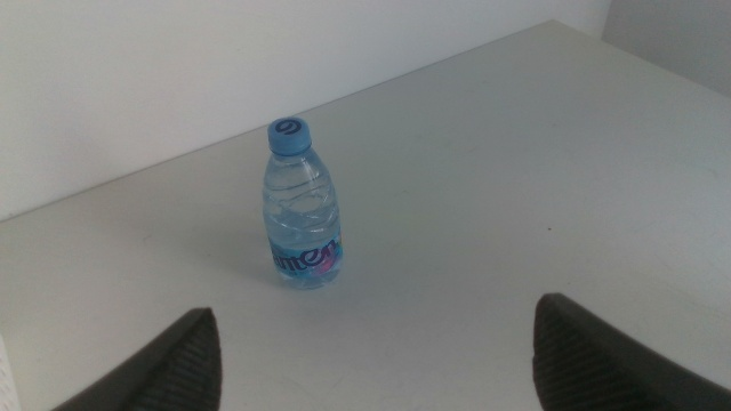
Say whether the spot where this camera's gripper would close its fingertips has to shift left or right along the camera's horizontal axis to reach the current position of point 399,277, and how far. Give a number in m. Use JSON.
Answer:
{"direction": "right", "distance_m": 0.027}

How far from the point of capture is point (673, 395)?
0.247 feet

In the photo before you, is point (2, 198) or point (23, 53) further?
point (2, 198)

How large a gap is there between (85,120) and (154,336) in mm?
259

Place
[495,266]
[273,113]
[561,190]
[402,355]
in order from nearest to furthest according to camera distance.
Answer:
[402,355] → [495,266] → [561,190] → [273,113]

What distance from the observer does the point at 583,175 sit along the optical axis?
56.5 centimetres

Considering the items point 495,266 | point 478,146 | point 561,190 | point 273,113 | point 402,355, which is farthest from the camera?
point 273,113

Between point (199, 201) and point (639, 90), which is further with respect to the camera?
point (639, 90)

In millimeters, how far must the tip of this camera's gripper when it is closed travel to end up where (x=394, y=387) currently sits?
301

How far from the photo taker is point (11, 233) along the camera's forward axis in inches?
21.88

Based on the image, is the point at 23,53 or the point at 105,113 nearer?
the point at 23,53

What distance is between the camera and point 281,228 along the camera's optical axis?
16.71 inches

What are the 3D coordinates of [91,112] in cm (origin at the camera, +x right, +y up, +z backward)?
(-29.2, 9.9, -55.5)

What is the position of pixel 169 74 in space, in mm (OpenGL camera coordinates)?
(-217, 144, -576)

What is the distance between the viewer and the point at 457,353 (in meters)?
0.417

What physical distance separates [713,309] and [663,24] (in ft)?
2.006

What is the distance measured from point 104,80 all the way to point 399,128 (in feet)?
1.101

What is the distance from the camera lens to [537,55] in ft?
2.515

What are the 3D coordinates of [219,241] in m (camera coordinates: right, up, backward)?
(-0.149, -0.037, -0.528)

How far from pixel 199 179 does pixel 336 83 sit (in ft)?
0.747

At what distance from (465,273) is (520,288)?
0.049m

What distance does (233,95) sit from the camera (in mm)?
632

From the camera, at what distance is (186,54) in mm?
572

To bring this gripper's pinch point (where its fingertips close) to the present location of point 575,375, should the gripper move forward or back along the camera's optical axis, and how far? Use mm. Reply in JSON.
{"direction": "back", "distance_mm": 19}

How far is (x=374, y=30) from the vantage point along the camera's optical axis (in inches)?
26.98

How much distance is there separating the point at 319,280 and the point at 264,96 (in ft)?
0.955

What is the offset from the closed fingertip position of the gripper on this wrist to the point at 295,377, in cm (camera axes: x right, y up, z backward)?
(-6.0, -10.6, -29.2)
